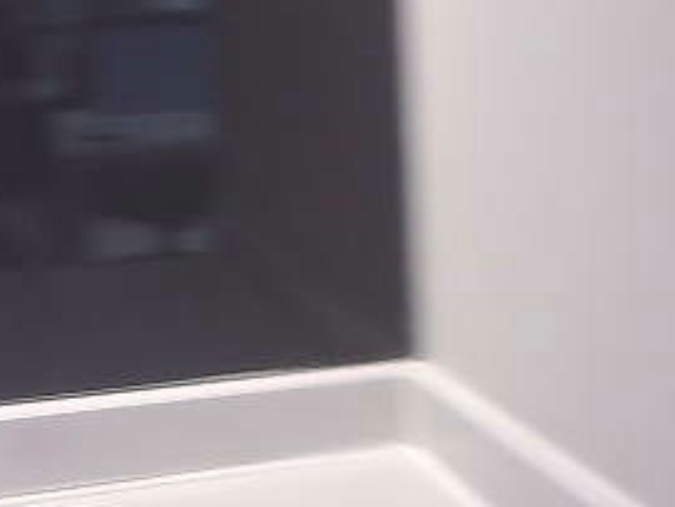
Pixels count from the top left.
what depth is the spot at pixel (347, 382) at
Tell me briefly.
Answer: Close to 71 cm.
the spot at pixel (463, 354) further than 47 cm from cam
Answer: yes
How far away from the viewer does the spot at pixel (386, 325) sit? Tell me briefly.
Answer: Looks like 73 cm.
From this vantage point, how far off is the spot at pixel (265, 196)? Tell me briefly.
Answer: 69 cm.
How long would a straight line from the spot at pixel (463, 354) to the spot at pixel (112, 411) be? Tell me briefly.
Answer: About 21 cm, straight-line.
